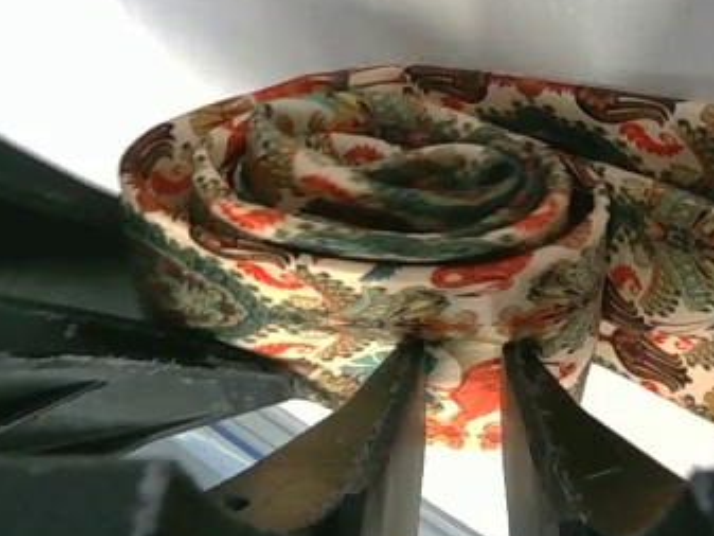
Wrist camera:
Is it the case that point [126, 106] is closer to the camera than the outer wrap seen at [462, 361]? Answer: no
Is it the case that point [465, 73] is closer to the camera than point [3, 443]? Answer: yes
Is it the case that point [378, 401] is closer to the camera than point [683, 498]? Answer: no
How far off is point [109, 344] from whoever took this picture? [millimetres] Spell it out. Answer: one hundred forty-nine millimetres
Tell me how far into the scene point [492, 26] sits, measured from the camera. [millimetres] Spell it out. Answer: one hundred thirty-six millimetres
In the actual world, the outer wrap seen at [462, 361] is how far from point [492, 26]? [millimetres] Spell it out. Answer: fifty-six millimetres
